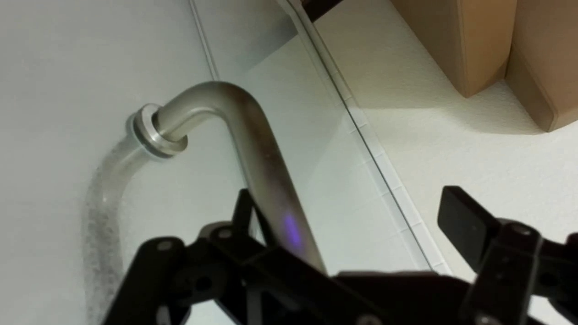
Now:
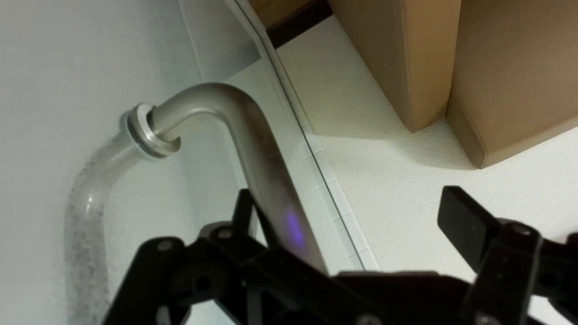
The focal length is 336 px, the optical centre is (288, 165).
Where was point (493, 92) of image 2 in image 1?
[564, 43]
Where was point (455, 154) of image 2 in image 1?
[517, 118]
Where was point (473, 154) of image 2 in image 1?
[539, 116]
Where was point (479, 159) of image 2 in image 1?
[546, 121]
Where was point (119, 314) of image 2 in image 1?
on the gripper
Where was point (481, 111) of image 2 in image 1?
[550, 67]
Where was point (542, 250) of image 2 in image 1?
on the gripper
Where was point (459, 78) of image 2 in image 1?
[522, 31]
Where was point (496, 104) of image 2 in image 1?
[567, 57]
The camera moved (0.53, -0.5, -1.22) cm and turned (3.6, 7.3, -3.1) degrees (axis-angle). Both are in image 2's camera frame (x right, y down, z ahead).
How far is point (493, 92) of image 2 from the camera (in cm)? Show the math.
Same point in image 1: (564, 43)
Lens distortion: small
Without the rotation = (564, 43) rotated by (-3.6, -7.3, 3.1) degrees = (500, 88)
Parallax in x = 500 − 493 = 7 px, too small to triangulate
Depth ≈ 72.1 cm
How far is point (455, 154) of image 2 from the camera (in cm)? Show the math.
Same point in image 1: (517, 118)
Lens distortion: small
Without the rotation = (517, 118) rotated by (-3.6, -7.3, 3.1) degrees = (459, 152)
Parallax in x = 459 − 455 = 4 px, too small to triangulate
Depth ≈ 95.3 cm
